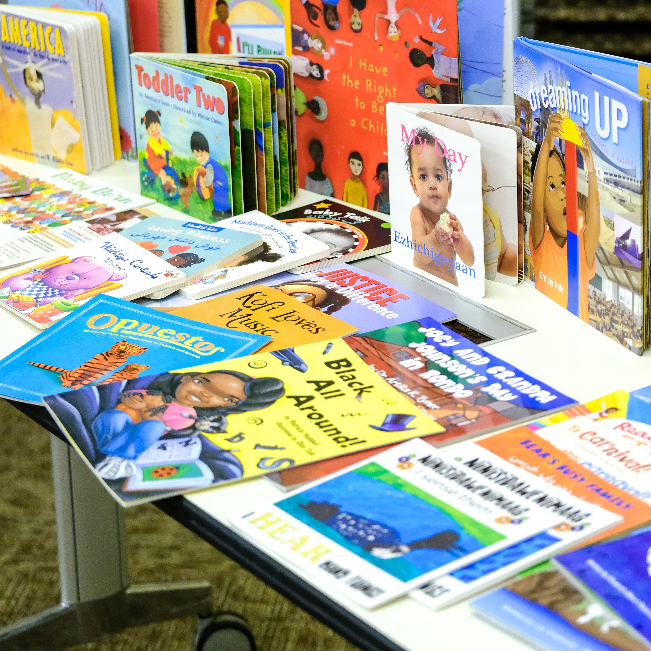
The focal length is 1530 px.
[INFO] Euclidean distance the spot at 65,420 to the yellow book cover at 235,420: 5 inches
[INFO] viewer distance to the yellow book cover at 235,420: 45 inches
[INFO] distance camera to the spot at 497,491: 42 inches
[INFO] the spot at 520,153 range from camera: 54 inches
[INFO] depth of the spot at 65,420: 46 inches
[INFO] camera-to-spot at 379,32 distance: 59 inches
